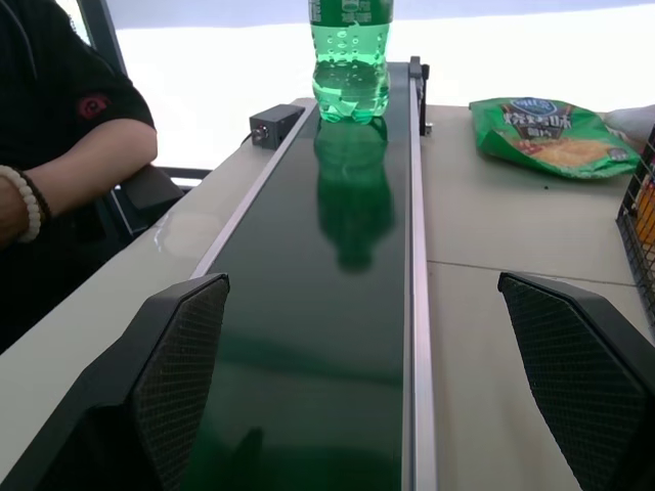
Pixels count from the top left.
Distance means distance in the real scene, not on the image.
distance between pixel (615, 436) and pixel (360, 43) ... 28 centimetres
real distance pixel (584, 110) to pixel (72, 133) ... 68 centimetres
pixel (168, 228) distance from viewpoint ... 33 centimetres
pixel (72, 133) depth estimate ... 59 centimetres
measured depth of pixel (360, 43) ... 28 centimetres
